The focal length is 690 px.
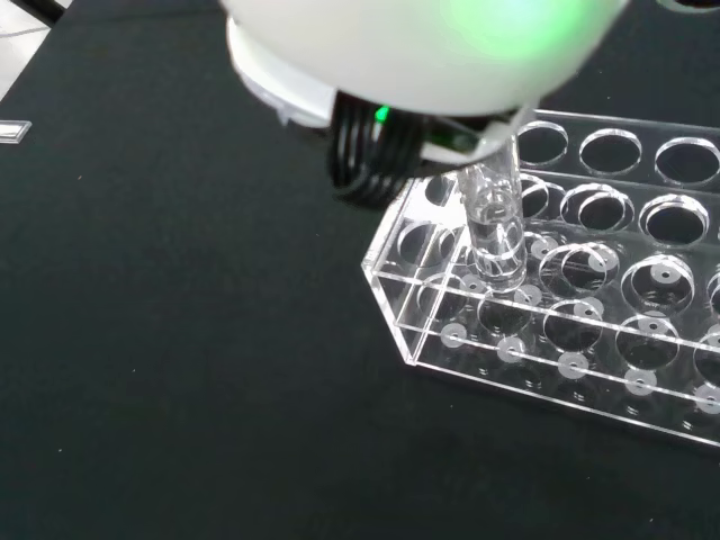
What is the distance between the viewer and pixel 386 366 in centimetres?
28.9

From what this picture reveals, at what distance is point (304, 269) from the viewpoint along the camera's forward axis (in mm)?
328

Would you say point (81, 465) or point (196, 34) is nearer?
point (81, 465)

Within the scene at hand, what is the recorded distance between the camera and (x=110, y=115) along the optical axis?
431mm

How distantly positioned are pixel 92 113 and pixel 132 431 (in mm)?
227

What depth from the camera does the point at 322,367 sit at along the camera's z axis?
297mm

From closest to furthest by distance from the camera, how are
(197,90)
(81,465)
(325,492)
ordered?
(325,492)
(81,465)
(197,90)

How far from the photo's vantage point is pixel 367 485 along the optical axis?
0.868ft

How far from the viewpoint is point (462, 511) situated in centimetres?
25.0

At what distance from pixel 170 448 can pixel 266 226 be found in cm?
11.7

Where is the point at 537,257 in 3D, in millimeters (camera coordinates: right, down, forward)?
(72, -6, 284)

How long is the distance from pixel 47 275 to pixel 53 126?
121 millimetres

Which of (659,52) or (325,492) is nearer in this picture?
(325,492)

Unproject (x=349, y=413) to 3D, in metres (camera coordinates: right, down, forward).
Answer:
(-0.006, 0.059, 0.282)

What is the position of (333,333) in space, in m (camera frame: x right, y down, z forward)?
(-0.013, 0.028, 0.305)

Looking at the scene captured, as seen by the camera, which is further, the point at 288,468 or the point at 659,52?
the point at 659,52

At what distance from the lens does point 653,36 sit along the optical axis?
1.145 ft

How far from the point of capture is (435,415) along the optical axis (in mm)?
272

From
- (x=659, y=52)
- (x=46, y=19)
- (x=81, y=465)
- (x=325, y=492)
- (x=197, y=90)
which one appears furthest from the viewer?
(x=46, y=19)

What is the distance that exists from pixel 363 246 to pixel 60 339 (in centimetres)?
15.8

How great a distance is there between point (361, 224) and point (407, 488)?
129 millimetres

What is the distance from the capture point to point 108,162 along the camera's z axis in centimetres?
40.7

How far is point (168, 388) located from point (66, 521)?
0.218ft
